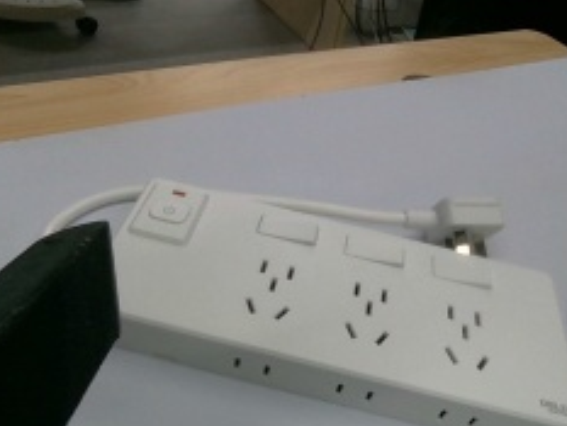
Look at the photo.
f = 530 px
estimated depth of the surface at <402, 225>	29.1 cm.
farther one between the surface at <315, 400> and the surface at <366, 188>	The surface at <366, 188>.
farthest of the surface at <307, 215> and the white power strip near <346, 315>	The surface at <307, 215>.
